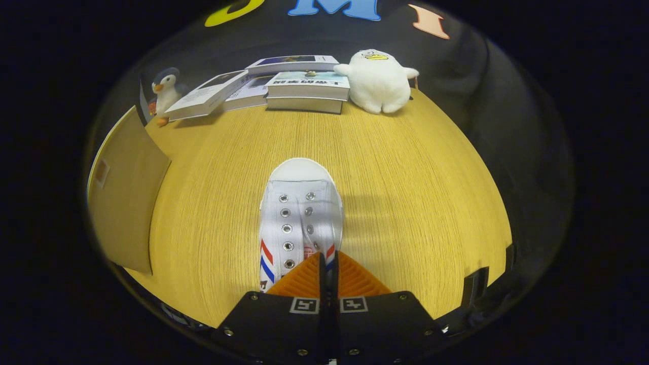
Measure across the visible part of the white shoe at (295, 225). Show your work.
True span ≈ 7.9 cm
Edges: (259, 225), (342, 225)
Apparent span = 342 - 259 = 83 px
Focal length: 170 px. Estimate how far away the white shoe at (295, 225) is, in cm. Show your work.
Depth = focal length × true span / apparent span = 170 × 7.9 / 83 = 16.2 cm
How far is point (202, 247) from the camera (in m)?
0.168
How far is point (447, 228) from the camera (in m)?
0.202
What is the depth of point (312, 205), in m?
0.158
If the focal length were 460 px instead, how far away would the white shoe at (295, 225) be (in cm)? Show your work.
Depth = focal length × true span / apparent span = 460 × 7.9 / 83 = 43.8 cm
